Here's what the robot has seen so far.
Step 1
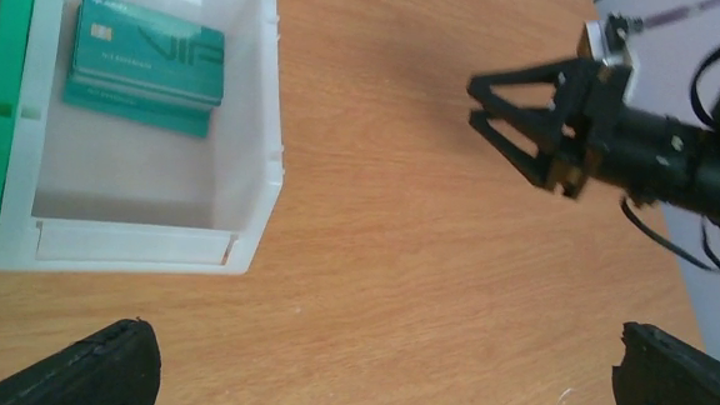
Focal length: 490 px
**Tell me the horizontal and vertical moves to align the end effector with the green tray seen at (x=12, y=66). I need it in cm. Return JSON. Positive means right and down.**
{"right_cm": -15.7, "down_cm": -2.5}

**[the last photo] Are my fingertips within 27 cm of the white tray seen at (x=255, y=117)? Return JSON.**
{"estimate": true}

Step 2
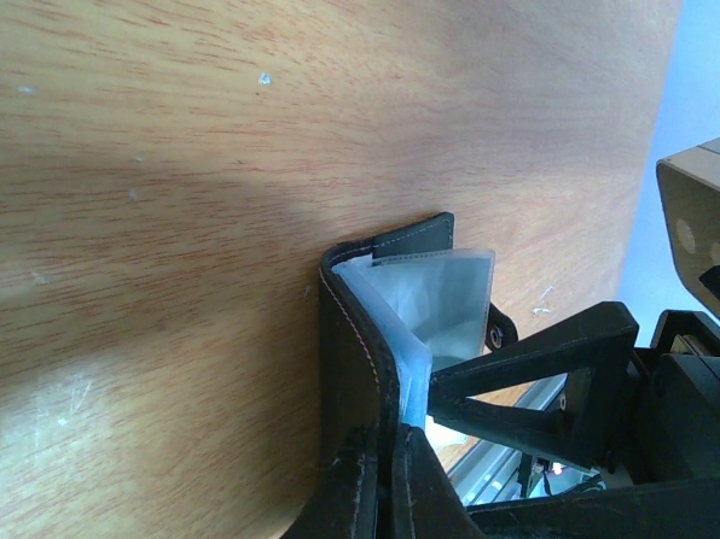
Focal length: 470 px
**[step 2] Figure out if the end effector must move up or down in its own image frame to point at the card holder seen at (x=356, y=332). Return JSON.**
{"estimate": "up"}

